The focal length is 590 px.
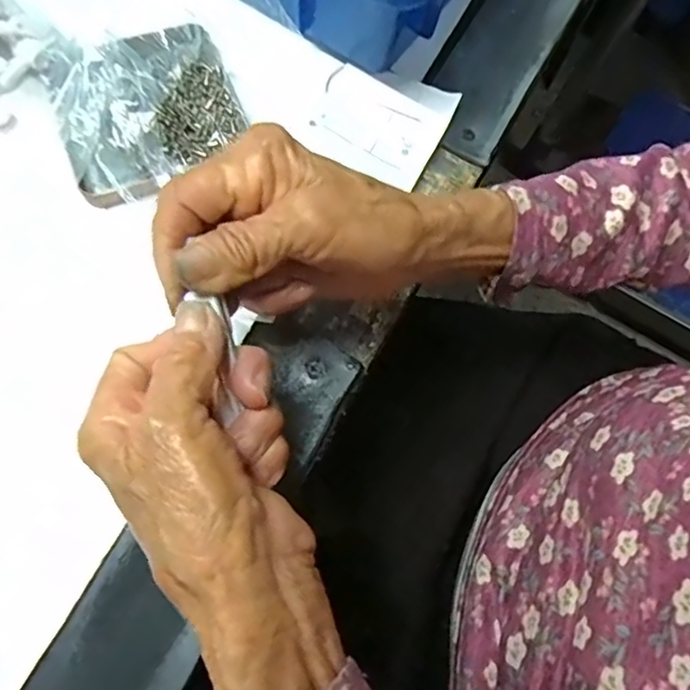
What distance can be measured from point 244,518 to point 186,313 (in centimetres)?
7.7

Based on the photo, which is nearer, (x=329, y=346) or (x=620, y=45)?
(x=329, y=346)

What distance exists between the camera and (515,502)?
12.04 inches

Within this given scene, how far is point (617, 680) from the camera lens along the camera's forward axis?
0.722 feet

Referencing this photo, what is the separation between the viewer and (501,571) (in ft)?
0.94

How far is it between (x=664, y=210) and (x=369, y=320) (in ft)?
0.49

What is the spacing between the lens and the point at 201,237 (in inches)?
8.40

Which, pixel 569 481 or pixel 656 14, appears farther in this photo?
pixel 656 14

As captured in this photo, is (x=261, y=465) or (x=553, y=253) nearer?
(x=261, y=465)

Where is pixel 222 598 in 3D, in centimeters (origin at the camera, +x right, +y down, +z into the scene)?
(-3.4, 7.0, 16.2)

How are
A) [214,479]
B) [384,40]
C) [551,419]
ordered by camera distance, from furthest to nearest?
1. [551,419]
2. [384,40]
3. [214,479]

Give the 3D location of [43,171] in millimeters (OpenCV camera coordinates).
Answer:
(-166, -96, 323)

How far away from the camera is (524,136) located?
128.8 cm

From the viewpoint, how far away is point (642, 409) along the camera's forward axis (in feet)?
0.89

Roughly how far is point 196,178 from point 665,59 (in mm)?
1345

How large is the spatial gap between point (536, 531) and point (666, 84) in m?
1.28

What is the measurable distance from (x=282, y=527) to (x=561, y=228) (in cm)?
17.9

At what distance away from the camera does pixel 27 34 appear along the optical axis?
32.4 cm

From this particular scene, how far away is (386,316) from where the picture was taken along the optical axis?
0.998ft

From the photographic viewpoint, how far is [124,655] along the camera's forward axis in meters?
0.24

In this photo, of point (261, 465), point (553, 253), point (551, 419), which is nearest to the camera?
point (261, 465)

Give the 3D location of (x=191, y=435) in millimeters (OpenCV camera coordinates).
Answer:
(-45, 27, 173)

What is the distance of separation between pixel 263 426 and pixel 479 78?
26.2 centimetres
